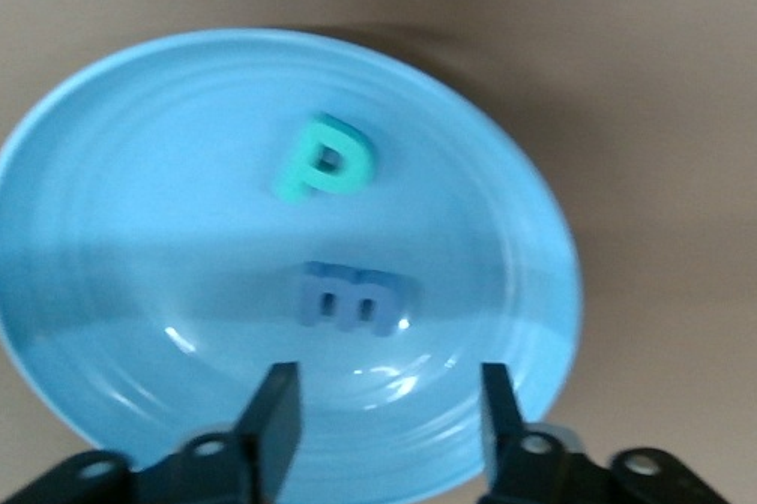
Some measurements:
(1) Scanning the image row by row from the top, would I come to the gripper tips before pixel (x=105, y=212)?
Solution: no
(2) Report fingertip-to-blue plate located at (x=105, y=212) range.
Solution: approximately 11.2 cm
